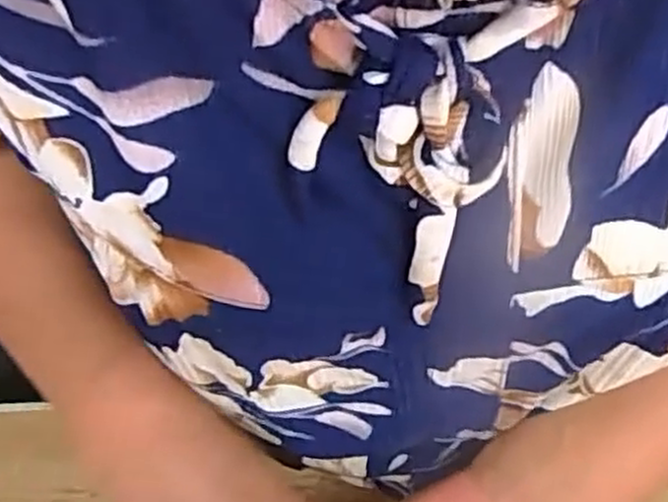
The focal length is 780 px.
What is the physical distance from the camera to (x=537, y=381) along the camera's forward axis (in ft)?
0.892

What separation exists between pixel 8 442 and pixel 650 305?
0.422 metres

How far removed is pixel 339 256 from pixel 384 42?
6.6 cm

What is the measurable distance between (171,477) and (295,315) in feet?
0.302

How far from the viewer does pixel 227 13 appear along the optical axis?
0.169 meters

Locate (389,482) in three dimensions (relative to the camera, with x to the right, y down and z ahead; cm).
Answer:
(3.3, 14.1, 46.4)

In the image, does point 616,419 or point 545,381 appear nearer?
point 545,381

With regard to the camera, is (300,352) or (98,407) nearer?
(300,352)

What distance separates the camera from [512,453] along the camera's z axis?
12.53 inches

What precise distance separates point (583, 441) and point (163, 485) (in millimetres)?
164

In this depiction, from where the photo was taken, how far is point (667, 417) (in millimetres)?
298

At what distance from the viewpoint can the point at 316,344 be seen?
0.791ft

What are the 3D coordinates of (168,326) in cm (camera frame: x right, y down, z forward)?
(-5.2, 2.4, 24.5)

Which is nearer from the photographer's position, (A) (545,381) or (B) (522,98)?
(B) (522,98)

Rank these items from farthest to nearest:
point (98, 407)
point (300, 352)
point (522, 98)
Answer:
1. point (98, 407)
2. point (300, 352)
3. point (522, 98)

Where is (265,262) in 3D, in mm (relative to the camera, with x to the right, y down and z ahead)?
(-19, 4, 212)

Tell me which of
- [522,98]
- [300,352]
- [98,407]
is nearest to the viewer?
[522,98]

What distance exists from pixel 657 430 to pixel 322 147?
0.641ft

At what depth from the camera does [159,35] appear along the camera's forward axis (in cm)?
17.6

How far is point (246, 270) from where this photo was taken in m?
0.214

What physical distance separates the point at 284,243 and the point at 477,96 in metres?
0.065

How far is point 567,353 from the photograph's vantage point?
251 mm

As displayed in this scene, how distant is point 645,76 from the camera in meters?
0.172
